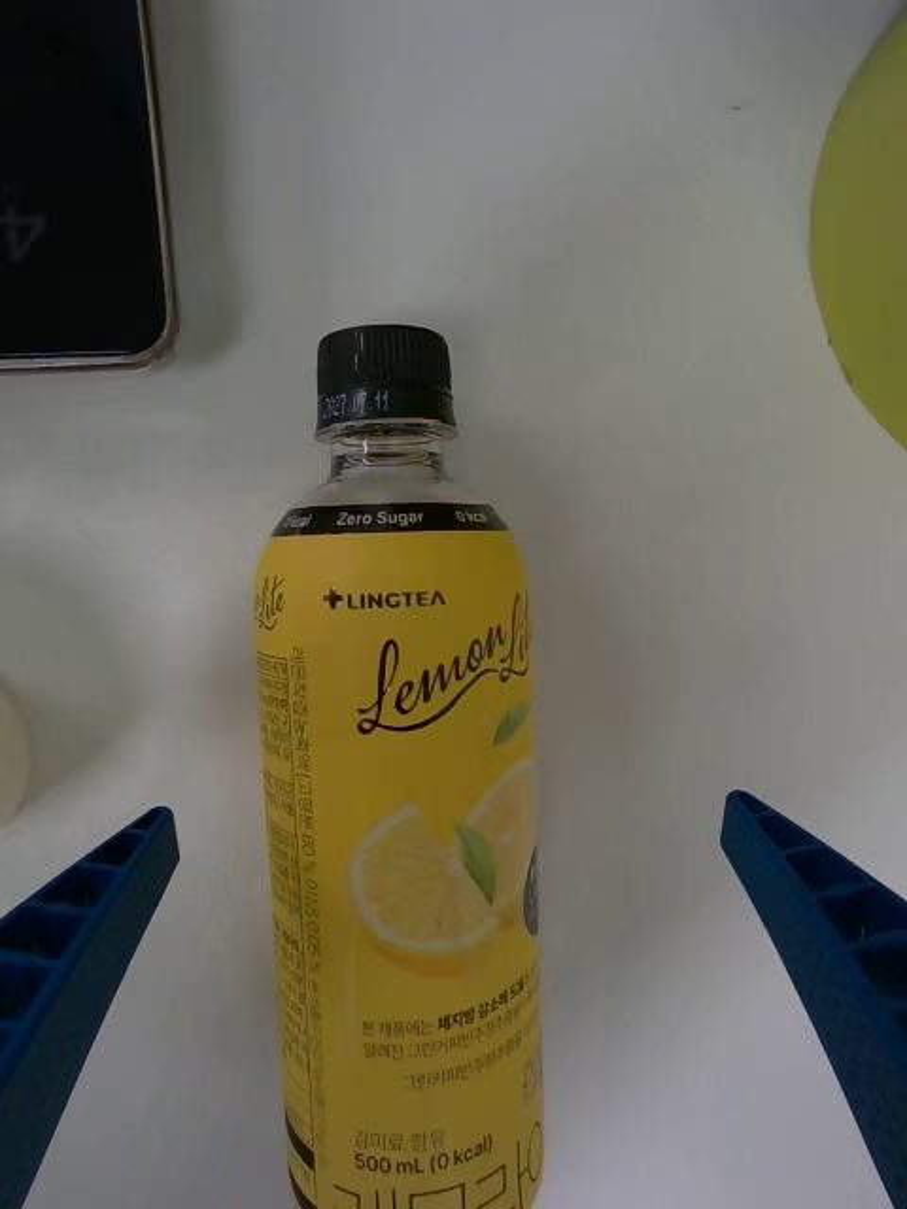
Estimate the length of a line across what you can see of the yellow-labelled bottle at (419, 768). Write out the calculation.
Real size ≈ 5.9 cm
Endpoints: (264, 774), (532, 765)
Size in pixels = sqrt((532 - 264)^2 + (774 - 765)^2) = 268 px
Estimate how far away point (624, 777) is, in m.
0.22
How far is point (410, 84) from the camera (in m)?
0.20
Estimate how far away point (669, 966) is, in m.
0.23
